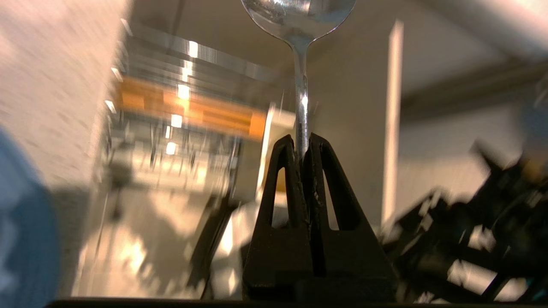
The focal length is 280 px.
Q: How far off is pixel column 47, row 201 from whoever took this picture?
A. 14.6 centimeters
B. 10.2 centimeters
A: A
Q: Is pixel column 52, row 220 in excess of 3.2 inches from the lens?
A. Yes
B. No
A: A
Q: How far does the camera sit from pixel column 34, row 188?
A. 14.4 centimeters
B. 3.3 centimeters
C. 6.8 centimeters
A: A
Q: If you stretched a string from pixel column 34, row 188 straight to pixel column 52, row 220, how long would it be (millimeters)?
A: 19 millimeters
